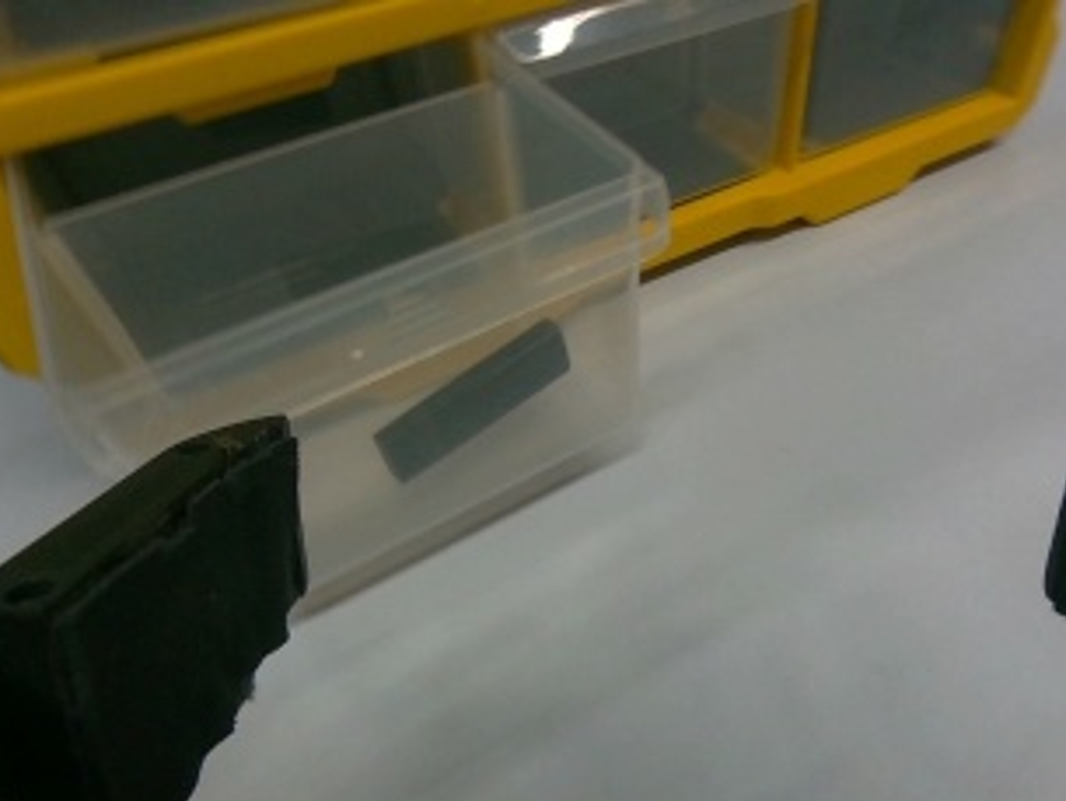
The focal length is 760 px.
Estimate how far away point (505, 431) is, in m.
0.193
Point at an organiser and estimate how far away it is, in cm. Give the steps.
Location: (372, 334)
Edge pixels: (57, 396), (633, 297)
Size in the image = sqrt((633 - 57)^2 + (396 - 297)^2) = 584 px
Real size: about 11.6 cm
Depth = focal length * real size / size in the image = 760 * 11.6 / 584 = 15.1 cm
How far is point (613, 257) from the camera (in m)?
0.163
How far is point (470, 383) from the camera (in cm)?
17.9
